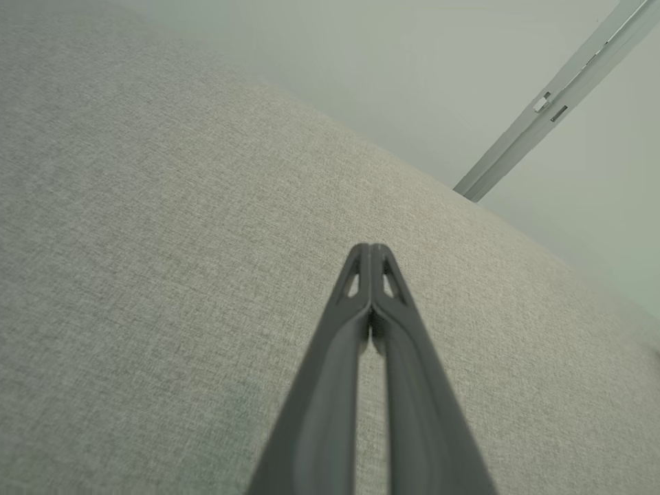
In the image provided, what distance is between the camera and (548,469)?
200mm

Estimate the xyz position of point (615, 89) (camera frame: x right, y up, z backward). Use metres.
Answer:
(0.520, 0.290, -0.546)

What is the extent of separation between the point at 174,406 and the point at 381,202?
0.223 m

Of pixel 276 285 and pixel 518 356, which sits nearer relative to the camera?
pixel 276 285

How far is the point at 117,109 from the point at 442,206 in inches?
11.99

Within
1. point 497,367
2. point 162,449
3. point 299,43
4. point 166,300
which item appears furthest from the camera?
point 299,43

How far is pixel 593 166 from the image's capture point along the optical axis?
640 millimetres

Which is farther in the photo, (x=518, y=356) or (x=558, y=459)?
(x=518, y=356)

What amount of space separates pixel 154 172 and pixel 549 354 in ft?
1.083

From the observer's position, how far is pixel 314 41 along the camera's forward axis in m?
0.600

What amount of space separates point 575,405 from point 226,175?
316 mm

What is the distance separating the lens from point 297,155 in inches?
11.45

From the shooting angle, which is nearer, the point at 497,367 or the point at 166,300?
the point at 166,300

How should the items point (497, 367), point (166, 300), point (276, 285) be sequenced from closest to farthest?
point (166, 300)
point (276, 285)
point (497, 367)

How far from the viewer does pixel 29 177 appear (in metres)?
0.176

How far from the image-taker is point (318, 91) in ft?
2.153

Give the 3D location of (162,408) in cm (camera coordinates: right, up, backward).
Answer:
(-6.8, -6.6, -14.2)

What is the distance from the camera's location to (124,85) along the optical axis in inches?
9.98

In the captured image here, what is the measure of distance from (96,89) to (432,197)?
0.313 metres

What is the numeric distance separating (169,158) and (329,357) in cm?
20.6

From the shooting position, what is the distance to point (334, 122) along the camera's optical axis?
38.0 centimetres

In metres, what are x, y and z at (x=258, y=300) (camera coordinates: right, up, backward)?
(-0.038, -0.029, -0.187)

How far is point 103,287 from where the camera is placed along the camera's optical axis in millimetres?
159
